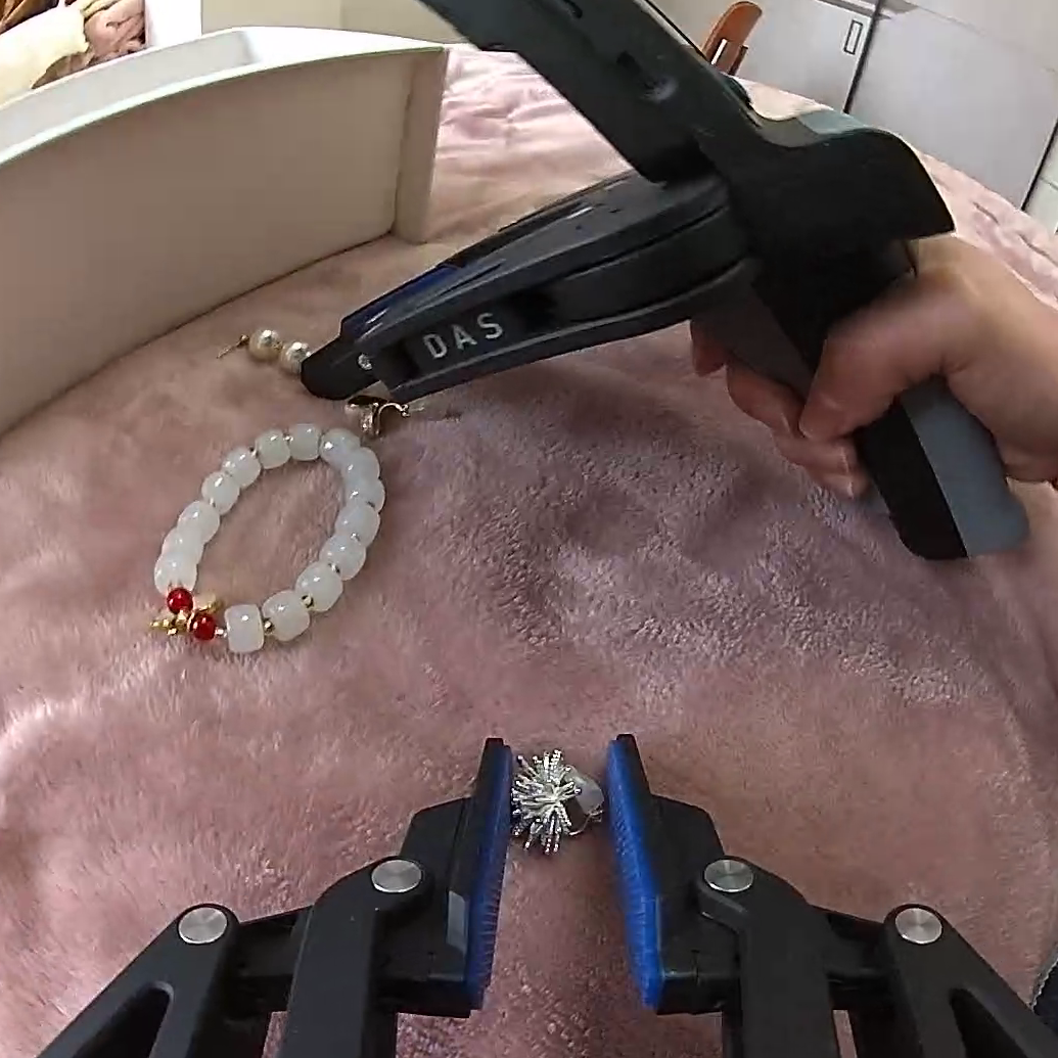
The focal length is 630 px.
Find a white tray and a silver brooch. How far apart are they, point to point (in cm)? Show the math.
White tray: pixel (238, 126), depth ~ 14.8 cm
Silver brooch: pixel (556, 799), depth ~ 11.4 cm
Offset across the image ~ 22.7 cm
Depth offset = 14.8 - 11.4 = 3.4 cm
Straight-line distance = sqrt(offset across the image**2 + depth offset**2) = sqrt(22.7**2 + 3.4**2) = 23.0 cm
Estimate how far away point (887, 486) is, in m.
0.151
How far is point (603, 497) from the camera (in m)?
0.165
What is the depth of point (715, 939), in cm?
7.2
